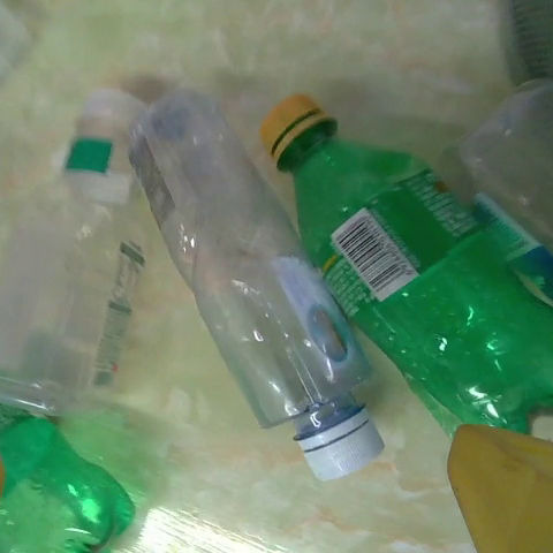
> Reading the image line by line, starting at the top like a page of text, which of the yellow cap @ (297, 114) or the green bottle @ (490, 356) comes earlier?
the yellow cap
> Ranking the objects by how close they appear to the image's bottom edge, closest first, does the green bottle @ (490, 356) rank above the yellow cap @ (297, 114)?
yes
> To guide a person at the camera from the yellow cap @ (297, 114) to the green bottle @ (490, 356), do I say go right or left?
right
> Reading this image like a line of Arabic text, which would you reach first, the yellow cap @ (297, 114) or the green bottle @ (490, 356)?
the green bottle
